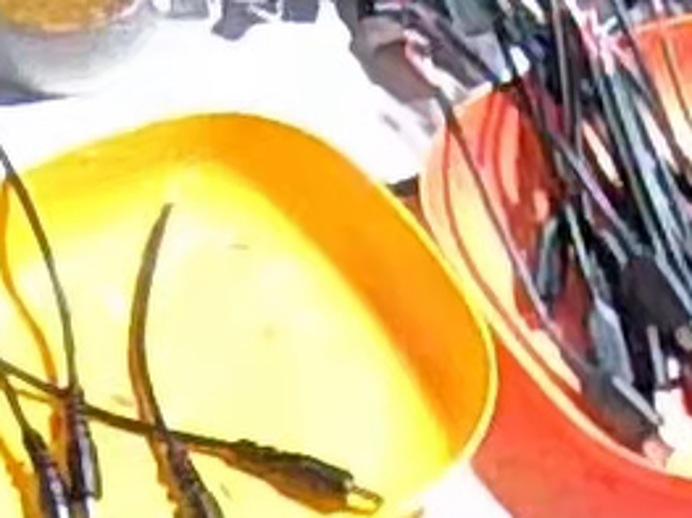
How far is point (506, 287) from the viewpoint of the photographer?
18.37 inches

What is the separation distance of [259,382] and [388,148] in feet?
0.307

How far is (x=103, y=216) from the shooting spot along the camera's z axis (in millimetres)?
465

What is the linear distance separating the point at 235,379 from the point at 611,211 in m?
0.109

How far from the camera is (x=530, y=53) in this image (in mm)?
475

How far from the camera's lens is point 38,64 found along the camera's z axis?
0.514m

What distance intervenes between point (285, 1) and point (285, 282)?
111mm

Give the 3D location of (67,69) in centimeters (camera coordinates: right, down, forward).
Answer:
(-8.5, -5.8, 51.4)

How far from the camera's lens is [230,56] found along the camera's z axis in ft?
1.729

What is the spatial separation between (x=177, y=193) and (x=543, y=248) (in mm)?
101

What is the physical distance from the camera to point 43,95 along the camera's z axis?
0.516 m

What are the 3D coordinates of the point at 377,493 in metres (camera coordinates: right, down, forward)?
(0.007, 0.058, 0.424)

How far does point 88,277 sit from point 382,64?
0.407ft

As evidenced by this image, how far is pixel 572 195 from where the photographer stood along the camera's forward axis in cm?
46.5

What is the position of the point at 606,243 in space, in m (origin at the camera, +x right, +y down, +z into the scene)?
(0.067, -0.004, 0.457)

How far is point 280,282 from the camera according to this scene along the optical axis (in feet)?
1.524

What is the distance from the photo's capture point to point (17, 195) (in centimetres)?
45.4
